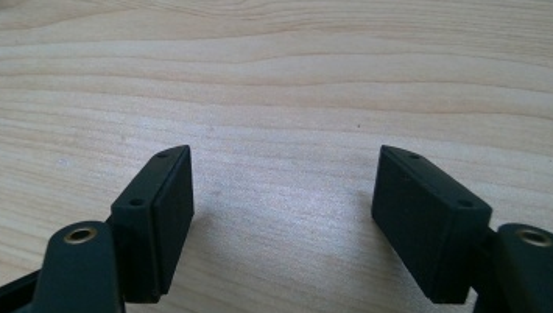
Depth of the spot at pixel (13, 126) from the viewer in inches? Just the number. 4.9
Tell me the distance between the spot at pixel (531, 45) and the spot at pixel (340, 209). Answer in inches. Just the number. 4.4
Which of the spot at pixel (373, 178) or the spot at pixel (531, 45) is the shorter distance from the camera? spot at pixel (373, 178)
